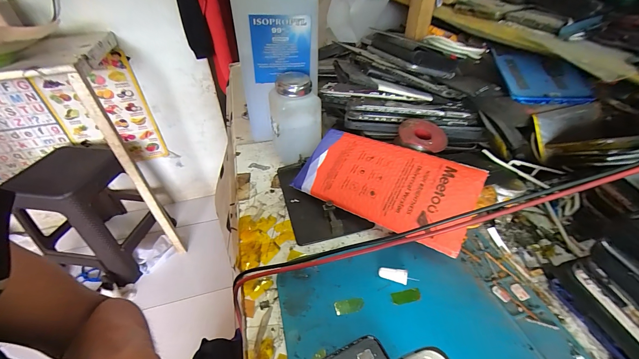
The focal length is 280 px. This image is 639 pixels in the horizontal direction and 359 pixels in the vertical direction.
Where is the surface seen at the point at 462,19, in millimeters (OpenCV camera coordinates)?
(180, -202, 346)

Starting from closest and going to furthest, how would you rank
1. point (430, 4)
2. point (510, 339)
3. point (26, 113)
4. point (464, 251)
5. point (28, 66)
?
point (510, 339)
point (464, 251)
point (430, 4)
point (28, 66)
point (26, 113)

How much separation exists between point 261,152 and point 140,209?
156.6 centimetres

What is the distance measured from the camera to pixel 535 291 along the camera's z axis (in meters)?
0.22

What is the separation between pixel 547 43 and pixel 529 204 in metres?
0.18

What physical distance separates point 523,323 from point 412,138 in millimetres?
181

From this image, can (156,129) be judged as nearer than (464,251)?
No

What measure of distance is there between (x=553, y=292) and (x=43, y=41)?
1.39 meters

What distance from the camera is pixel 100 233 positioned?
3.490 ft

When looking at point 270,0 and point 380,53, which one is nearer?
point 270,0

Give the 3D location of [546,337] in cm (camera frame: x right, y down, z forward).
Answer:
(16.3, 11.3, 19.7)

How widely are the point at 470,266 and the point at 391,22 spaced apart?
1.534 feet

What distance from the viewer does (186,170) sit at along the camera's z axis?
1502 millimetres

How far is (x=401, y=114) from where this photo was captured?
1.080 ft

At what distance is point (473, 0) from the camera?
1.089 feet

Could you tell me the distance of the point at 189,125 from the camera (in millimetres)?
1348

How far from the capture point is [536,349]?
19.1cm

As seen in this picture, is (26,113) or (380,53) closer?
(380,53)

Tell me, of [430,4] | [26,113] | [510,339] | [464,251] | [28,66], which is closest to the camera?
[510,339]

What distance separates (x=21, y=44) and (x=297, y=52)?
38.86 inches

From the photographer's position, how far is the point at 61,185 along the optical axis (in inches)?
41.46

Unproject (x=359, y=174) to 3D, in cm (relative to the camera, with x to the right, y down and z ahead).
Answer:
(4.1, -0.5, 28.1)

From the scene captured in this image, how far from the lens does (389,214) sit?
0.25m
